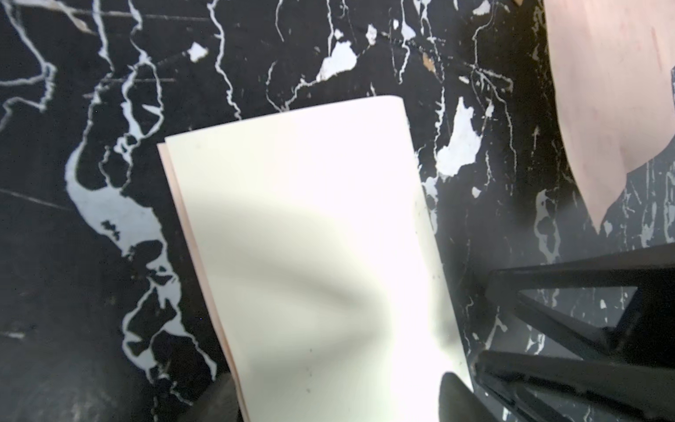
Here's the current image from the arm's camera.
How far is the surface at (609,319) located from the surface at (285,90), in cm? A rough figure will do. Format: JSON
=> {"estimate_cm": 26}
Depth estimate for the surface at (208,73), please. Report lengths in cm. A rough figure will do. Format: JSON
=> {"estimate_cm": 11}
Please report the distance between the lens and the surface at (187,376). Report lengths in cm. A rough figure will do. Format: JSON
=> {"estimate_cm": 10}
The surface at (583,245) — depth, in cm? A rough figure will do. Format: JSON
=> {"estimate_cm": 20}
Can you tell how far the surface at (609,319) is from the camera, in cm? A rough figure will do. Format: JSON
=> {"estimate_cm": 20}
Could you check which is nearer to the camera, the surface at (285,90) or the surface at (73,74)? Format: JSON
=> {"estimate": "surface at (73,74)"}
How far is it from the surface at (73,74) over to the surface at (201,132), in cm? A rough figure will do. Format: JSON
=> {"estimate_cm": 4}
